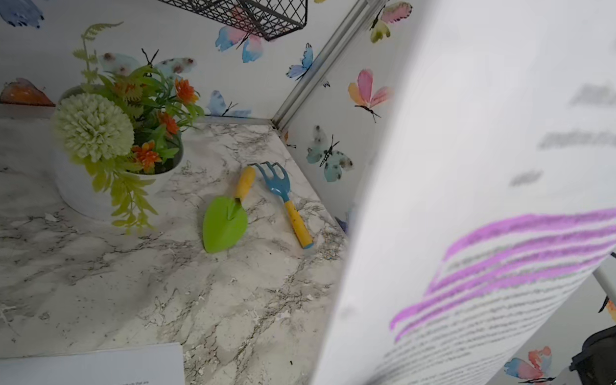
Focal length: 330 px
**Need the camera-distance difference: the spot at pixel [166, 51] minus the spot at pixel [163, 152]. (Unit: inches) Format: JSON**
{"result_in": 6.8}

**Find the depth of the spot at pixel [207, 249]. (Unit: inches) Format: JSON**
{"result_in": 21.3}

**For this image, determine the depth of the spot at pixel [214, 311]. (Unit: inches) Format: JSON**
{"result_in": 19.2}

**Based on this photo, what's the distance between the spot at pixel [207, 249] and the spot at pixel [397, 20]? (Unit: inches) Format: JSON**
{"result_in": 24.2}

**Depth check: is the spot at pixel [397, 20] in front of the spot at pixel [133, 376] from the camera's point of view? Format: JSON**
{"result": false}

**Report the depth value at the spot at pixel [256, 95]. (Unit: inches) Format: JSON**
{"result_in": 33.0}

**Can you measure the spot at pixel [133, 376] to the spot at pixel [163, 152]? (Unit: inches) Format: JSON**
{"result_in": 9.7}

